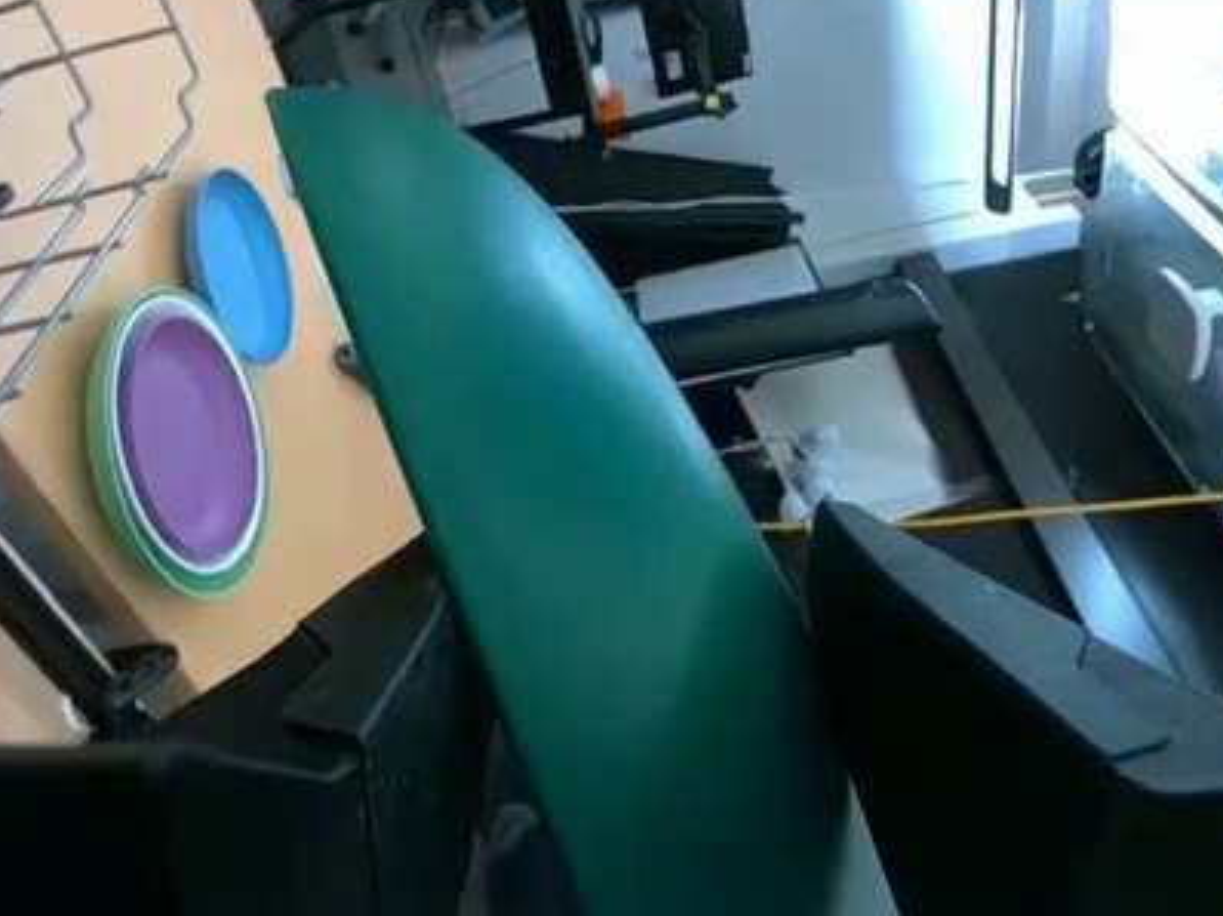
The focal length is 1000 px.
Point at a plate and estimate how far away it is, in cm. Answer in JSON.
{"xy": [238, 259], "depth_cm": 98.8}
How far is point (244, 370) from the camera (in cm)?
89.1
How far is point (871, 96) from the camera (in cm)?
389.2
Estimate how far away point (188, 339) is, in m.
0.829
